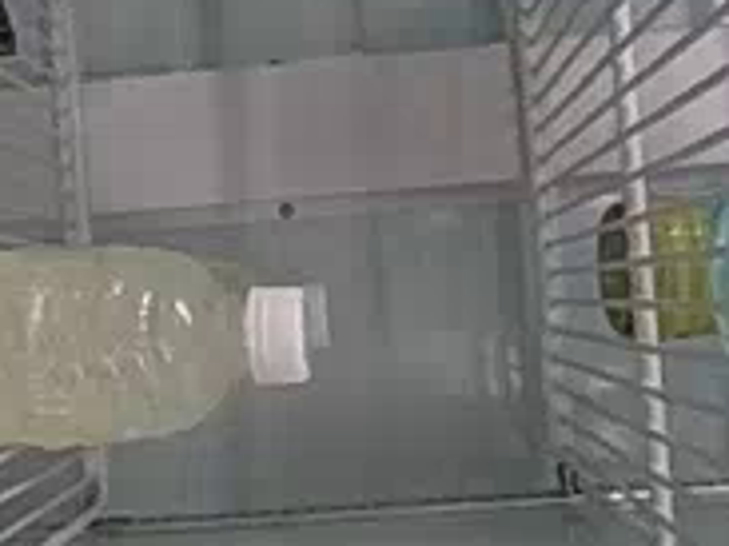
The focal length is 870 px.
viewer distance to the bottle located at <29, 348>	244 mm
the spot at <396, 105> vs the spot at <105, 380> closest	the spot at <105, 380>
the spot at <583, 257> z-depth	533 mm
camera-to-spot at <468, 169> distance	528 mm
